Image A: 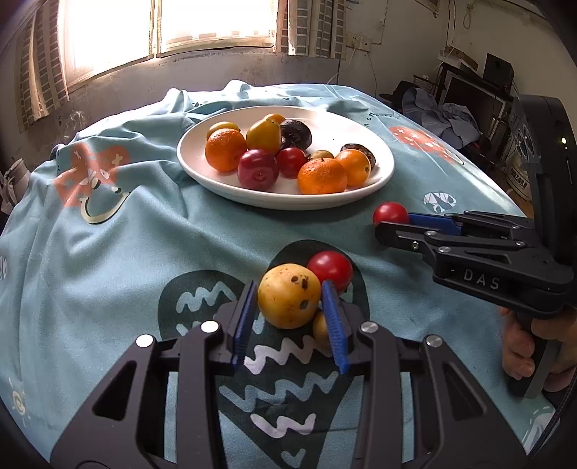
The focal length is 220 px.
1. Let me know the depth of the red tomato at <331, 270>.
13.5 cm
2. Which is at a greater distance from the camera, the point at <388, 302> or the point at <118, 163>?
the point at <118, 163>
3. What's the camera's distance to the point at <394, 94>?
97.7 cm
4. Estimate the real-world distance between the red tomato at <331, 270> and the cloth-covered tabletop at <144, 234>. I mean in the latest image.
15.4 cm
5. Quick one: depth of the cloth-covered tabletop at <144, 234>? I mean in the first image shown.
16.2 cm
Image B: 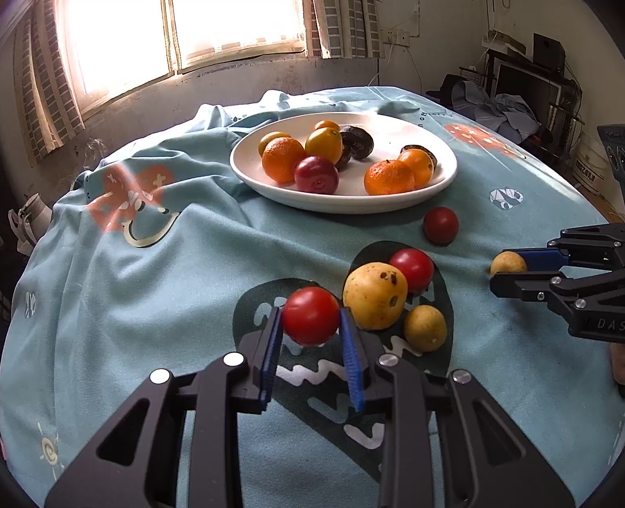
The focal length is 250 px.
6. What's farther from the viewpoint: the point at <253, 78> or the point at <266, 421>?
the point at <253, 78>
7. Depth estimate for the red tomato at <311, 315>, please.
11.1 cm
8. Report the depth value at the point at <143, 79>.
61.2 cm
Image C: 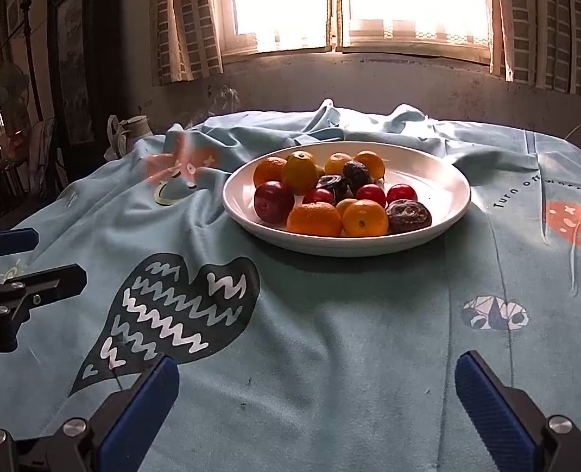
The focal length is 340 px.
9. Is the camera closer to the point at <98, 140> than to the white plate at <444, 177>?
no
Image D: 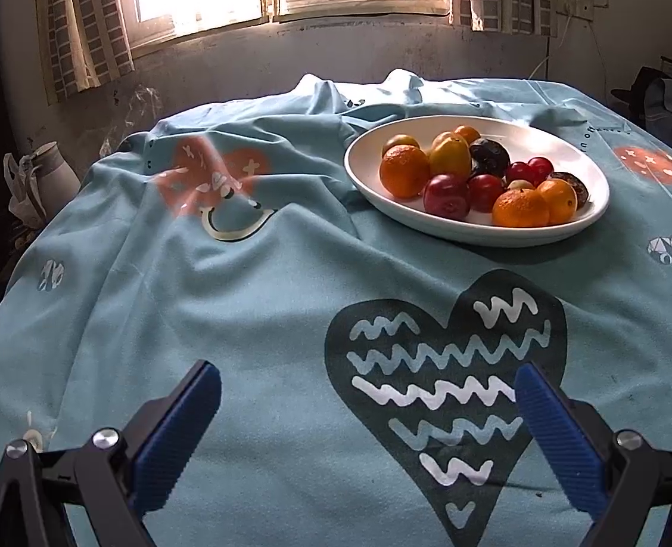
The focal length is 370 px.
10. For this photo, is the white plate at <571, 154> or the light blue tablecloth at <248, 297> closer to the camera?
the light blue tablecloth
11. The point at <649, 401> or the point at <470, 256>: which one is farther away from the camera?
the point at <470, 256>
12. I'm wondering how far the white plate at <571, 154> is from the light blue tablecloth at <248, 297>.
35.4 cm
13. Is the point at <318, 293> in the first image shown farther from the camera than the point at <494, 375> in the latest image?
no
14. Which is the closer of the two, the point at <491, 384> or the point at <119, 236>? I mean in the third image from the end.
the point at <491, 384>
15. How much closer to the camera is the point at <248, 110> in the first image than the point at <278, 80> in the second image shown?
54.6 cm
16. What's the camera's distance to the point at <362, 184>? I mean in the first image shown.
21.6 cm
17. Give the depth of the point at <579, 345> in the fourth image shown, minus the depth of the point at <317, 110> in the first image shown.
-14.3 cm
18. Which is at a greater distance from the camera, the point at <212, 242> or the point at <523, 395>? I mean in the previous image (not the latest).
the point at <212, 242>
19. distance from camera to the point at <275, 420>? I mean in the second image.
10.7 cm
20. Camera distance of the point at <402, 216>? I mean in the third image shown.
26.9 cm
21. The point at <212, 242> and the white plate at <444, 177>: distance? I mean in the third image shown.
26.1 cm
